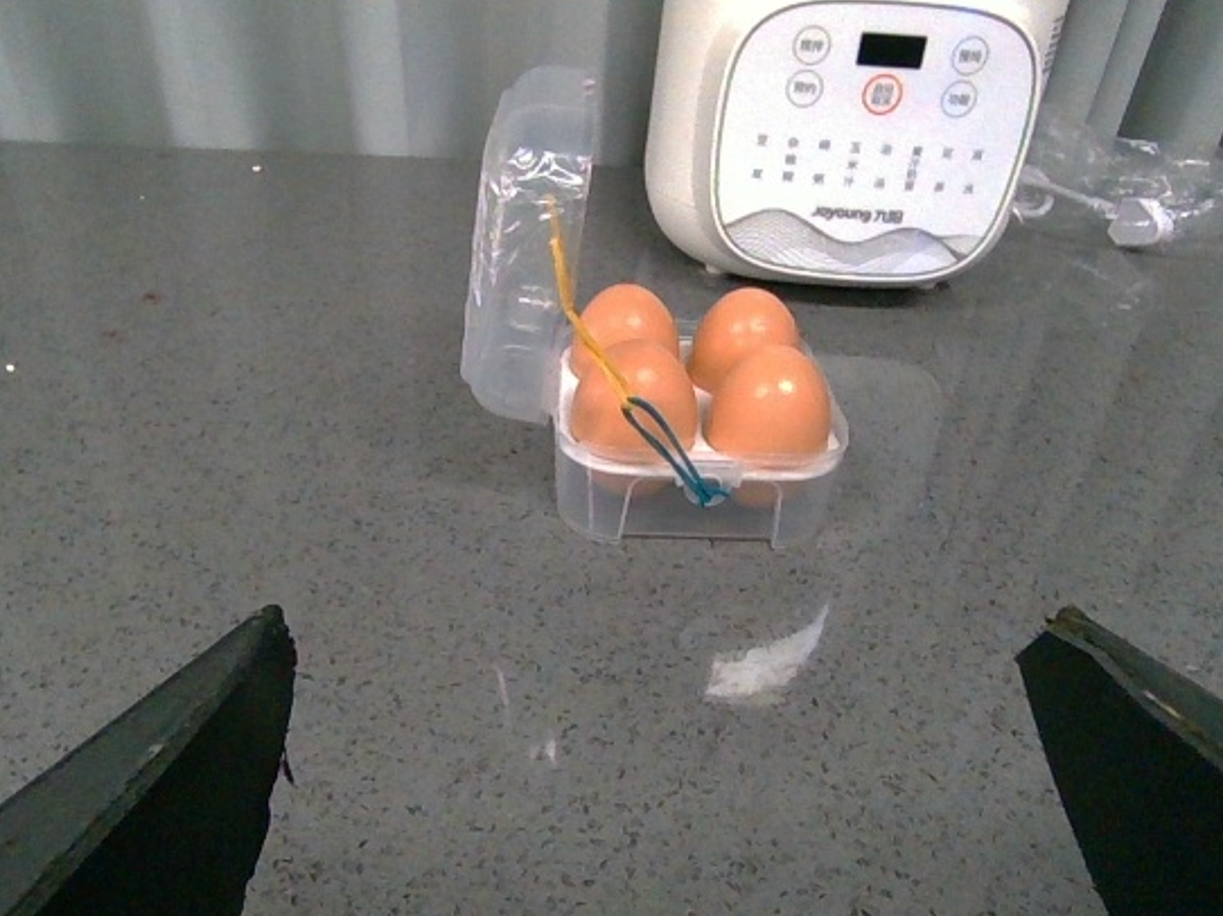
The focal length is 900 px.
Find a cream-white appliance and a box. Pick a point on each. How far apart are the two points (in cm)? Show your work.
Cream-white appliance: at (858, 43), depth ~ 41.4 cm
Box: at (612, 499), depth ~ 30.1 cm
Difference across the image ~ 23.6 cm
Depth difference = 41.4 - 30.1 = 11.3 cm
Straight-line distance = sqrt(difference across the image**2 + depth difference**2) = sqrt(23.6**2 + 11.3**2) = 26.2 cm
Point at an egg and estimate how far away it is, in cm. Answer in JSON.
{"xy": [748, 319], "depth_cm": 33.3}
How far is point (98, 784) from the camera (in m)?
0.071
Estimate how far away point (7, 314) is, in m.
0.446
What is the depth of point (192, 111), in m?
0.708
